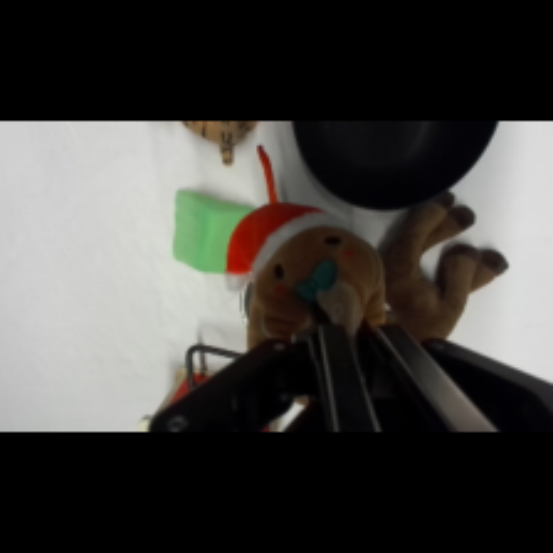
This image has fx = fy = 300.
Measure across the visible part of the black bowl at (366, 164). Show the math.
Actual size ≈ 14.8 cm
Edge pixels: (307, 165), (475, 165)
Size in pixels = 475 − 307 = 168 px
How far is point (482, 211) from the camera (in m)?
0.327
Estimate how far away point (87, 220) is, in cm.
37.0
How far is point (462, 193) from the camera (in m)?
0.324
